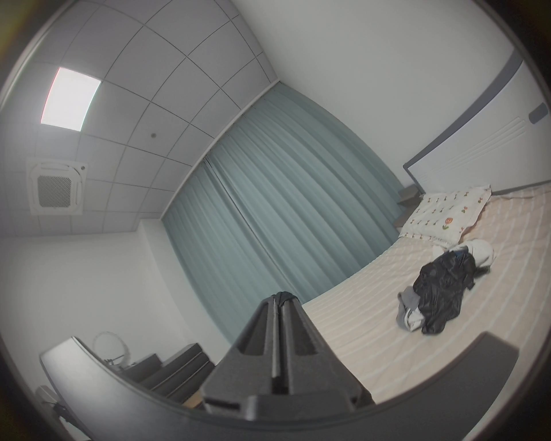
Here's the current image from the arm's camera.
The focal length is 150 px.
pixel column 322, row 261 depth from viewpoint:
1.60 metres.
camera-to-pixel column 329, row 204 distance:
1.58 metres.
pixel column 147, row 154 distance from lens:
1.52 metres.
sensor-to-pixel column 327, row 119 distance:
1.57 metres.
